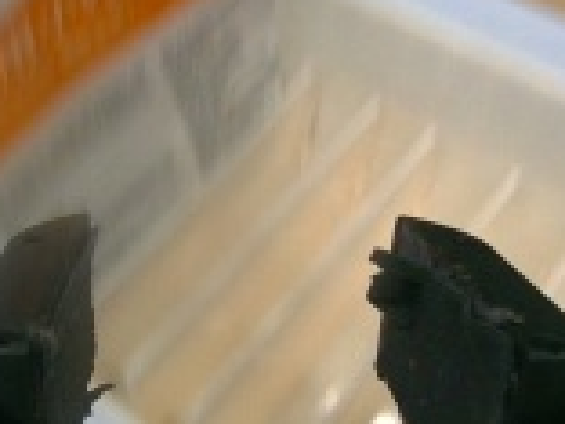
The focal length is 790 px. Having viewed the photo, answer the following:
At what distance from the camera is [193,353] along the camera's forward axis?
0.295m

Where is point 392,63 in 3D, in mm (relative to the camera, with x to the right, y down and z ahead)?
(34, -48, 264)

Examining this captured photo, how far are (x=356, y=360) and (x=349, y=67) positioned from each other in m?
0.106

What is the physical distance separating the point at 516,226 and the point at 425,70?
72 mm

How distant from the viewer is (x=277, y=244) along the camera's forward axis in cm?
32.2

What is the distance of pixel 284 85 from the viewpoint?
29.3cm

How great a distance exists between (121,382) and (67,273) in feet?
0.700

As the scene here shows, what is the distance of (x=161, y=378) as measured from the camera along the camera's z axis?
288mm

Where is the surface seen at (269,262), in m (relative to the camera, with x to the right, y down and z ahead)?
(-0.006, 0.020, 0.317)

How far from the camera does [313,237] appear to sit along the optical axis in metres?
0.323

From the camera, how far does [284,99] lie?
29.9cm

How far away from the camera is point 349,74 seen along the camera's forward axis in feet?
0.909

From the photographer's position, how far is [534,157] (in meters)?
0.270

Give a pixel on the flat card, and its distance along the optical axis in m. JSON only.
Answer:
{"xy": [9, 12], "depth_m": 0.181}

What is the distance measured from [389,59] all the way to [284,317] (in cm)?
10.2
